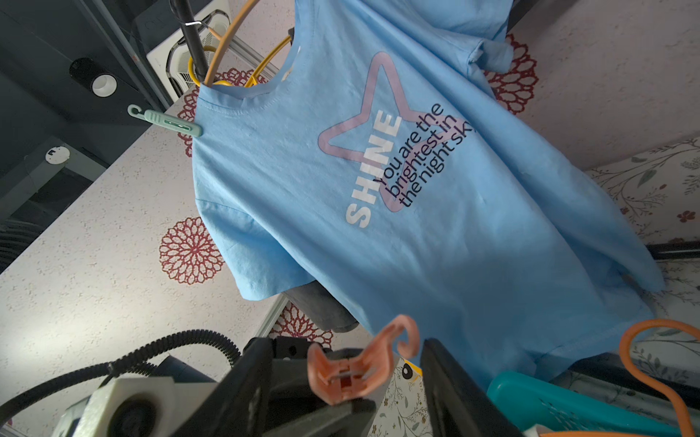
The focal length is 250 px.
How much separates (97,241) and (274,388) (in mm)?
746

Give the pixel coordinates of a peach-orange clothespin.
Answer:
[352, 375]

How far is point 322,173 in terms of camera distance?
31.3 cm

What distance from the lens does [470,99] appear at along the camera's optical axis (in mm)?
292

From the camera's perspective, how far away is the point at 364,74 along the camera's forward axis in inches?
11.80

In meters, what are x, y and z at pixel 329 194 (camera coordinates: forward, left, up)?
(0.316, 0.023, 0.023)

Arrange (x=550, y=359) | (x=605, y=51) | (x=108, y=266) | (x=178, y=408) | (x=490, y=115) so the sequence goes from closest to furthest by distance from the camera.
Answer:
1. (x=178, y=408)
2. (x=490, y=115)
3. (x=550, y=359)
4. (x=605, y=51)
5. (x=108, y=266)

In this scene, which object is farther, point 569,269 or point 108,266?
point 108,266

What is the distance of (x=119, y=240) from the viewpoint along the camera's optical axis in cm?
61.9

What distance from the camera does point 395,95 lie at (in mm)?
304

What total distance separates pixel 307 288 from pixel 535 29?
535 millimetres

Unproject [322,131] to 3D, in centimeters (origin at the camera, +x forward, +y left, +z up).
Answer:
(30.7, 3.0, 9.7)

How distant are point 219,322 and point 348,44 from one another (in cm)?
66.9

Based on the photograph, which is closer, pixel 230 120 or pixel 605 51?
pixel 230 120

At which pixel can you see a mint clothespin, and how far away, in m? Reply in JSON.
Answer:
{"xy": [166, 121], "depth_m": 0.286}

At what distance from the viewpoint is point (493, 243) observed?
34.0 cm

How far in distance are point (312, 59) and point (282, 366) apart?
0.303 metres

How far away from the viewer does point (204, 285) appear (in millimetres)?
653

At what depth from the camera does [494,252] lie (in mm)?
342

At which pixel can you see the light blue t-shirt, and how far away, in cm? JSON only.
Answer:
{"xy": [378, 190], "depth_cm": 31.9}
